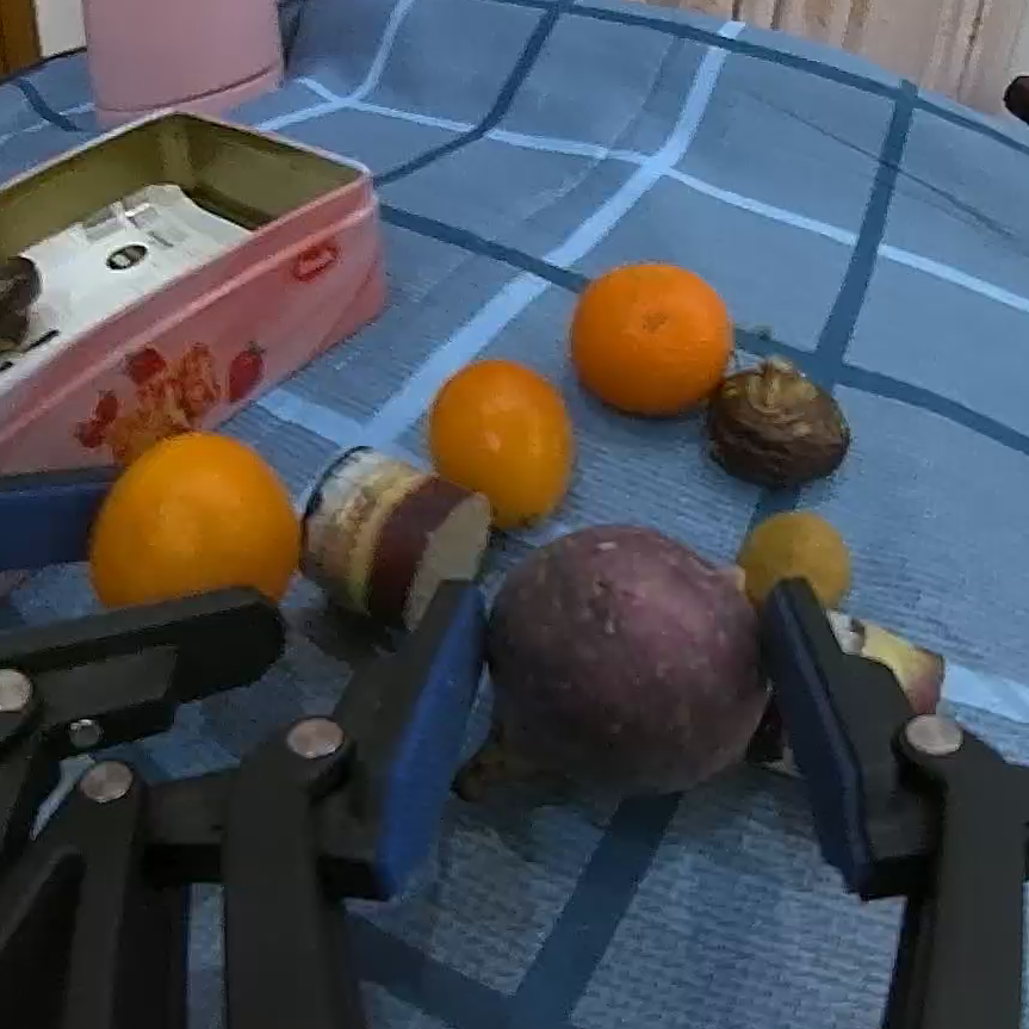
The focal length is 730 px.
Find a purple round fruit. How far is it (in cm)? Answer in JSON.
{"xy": [624, 649], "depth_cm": 10.2}
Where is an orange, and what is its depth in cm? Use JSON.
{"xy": [199, 514], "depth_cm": 9.9}
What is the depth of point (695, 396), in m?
0.20
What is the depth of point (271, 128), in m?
0.35
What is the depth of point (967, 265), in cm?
30.4
